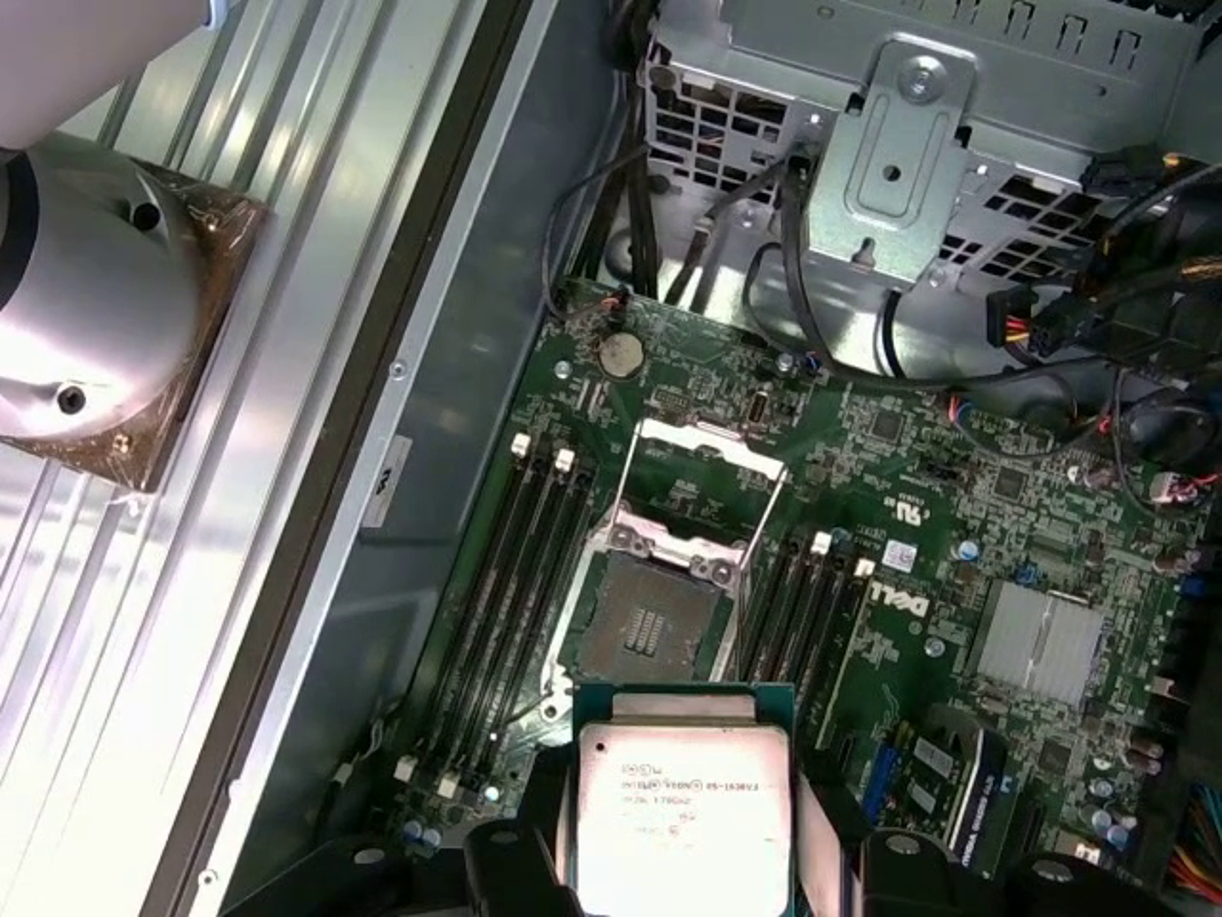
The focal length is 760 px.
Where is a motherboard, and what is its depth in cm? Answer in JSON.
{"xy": [701, 511], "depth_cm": 33.8}
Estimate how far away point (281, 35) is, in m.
0.397
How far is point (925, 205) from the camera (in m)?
0.263
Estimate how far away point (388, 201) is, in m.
0.382
